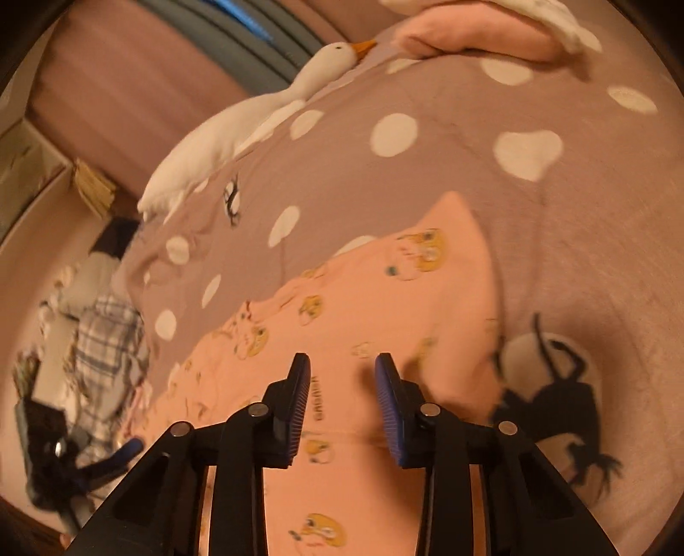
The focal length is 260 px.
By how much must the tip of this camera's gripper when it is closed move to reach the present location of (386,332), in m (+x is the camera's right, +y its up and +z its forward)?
(0.028, 0.012, 0.038)

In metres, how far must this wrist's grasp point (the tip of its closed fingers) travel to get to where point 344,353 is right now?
0.050

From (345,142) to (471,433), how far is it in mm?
361

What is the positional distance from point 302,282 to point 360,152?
193mm

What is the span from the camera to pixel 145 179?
1124 millimetres

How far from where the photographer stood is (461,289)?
14.4cm

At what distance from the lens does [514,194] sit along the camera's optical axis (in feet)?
0.490

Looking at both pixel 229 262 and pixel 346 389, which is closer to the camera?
pixel 346 389

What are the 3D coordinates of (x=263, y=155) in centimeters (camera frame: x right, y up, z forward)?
(-14.0, 24.9, 41.4)

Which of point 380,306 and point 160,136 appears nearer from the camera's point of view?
point 380,306

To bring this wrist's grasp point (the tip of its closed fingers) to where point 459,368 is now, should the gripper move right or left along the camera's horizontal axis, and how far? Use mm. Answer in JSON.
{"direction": "right", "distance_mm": 60}

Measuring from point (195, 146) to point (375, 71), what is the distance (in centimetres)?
46.2

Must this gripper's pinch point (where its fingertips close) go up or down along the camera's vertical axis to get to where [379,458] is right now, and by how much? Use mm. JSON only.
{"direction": "down", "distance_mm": 55}

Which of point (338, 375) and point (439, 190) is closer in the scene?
point (338, 375)

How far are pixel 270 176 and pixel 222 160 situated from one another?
0.837 feet

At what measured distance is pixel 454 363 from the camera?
127 millimetres

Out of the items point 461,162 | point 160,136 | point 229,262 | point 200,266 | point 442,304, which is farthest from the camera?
point 160,136

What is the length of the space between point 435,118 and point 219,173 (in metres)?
0.452

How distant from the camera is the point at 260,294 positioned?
32.0 cm

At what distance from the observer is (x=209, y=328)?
0.379m

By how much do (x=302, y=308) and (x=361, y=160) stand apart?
0.208m

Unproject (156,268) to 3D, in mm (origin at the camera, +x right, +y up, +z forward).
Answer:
(-460, 63, 541)

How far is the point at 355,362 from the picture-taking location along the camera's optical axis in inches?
6.67

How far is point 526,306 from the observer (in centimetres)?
11.4

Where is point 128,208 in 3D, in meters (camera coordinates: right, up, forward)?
(-1.370, 0.549, 1.232)

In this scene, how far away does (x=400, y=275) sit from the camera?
179mm

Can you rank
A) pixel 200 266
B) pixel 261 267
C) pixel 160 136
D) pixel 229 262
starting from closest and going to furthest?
1. pixel 261 267
2. pixel 229 262
3. pixel 200 266
4. pixel 160 136
